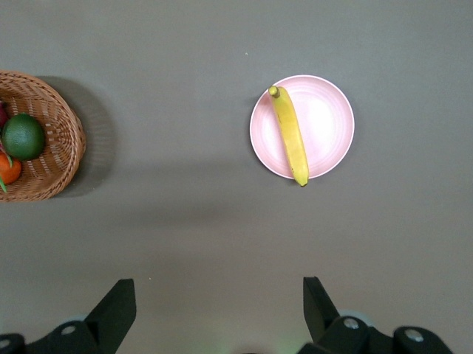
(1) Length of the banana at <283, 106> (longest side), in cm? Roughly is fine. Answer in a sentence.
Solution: Based on the photo, the length of the banana at <283, 106> is estimated at 19 centimetres.
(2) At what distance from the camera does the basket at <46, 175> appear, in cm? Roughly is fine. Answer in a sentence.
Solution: From the viewpoint of this photo, the basket at <46, 175> is 60 centimetres away.
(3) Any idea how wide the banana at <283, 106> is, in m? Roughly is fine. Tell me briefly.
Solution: The width of the banana at <283, 106> is 0.03 metres.
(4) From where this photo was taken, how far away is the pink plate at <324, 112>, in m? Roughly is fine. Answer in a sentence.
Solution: In this image, the depth of the pink plate at <324, 112> is roughly 0.55 metres.
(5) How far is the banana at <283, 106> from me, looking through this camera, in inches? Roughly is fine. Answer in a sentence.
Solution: Relative to the camera, the banana at <283, 106> sits at a depth of 20 inches.
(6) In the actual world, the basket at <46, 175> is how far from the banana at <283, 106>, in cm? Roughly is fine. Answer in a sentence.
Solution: The actual distance between the basket at <46, 175> and the banana at <283, 106> is close to 51 centimetres.
